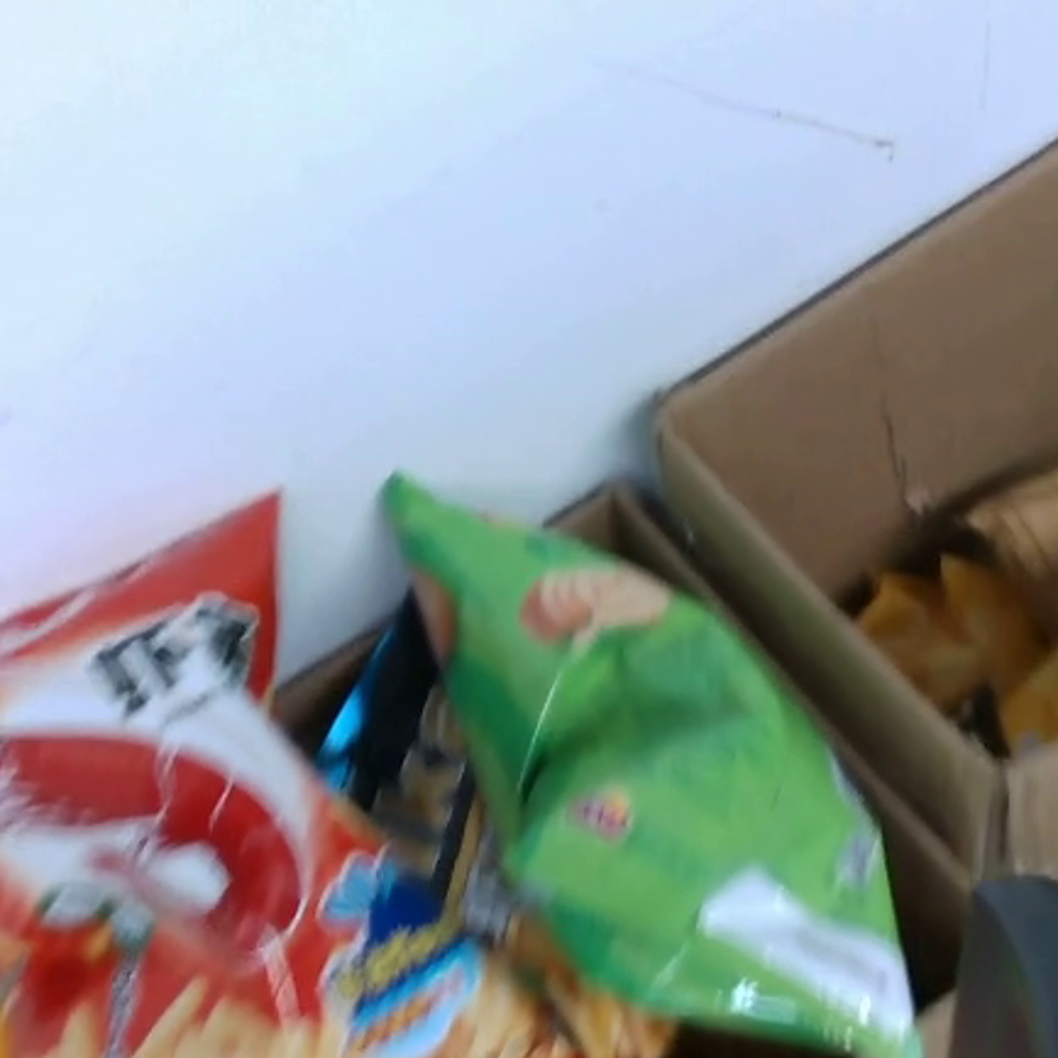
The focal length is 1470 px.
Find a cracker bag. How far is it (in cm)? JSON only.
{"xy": [690, 841], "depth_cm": 39.5}
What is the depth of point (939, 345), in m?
0.54
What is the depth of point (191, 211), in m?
0.39
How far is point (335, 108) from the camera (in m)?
0.39
